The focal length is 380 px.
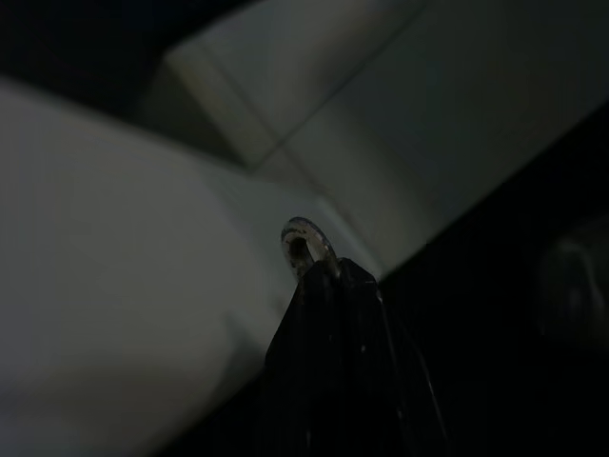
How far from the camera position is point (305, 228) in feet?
0.34

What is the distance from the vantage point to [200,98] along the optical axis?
77.2 cm

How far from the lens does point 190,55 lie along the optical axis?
2.511 ft

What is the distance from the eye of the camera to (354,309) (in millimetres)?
78

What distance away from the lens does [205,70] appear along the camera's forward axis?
758 millimetres

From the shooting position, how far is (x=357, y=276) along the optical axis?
88 mm

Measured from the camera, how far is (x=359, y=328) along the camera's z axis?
0.07 meters

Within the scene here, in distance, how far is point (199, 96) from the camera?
0.77m

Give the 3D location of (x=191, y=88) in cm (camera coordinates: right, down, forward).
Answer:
(-23.3, -28.6, 77.6)

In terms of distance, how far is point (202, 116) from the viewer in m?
0.75
